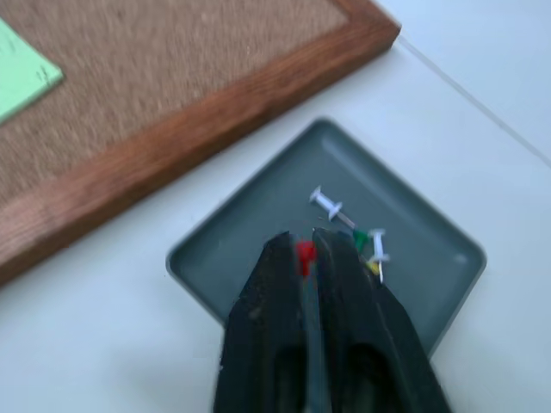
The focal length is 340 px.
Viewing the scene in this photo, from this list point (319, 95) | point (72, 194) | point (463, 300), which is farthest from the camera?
point (319, 95)

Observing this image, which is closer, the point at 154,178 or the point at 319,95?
the point at 154,178

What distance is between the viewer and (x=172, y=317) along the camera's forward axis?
120mm

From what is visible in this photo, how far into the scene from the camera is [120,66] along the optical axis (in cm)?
13.7

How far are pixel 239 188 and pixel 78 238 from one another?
0.062 meters

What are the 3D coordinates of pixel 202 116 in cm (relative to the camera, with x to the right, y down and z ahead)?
(-2.7, -3.6, 13.4)

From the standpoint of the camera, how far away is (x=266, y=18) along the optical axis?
0.529ft

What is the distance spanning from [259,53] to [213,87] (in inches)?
1.16

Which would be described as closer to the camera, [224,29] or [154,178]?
[154,178]

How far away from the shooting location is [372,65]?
0.177 metres

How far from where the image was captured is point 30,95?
12.6 cm

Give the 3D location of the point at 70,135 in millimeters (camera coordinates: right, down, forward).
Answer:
(-74, -26, 123)

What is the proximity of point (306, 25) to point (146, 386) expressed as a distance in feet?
0.554

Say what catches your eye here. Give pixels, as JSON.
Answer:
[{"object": "tray", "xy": [259, 224]}, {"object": "red pushpin", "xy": [303, 253]}]

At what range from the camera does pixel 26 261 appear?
0.112 m

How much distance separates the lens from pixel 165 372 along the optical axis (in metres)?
0.114

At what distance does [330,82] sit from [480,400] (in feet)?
0.488

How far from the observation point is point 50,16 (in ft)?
0.459
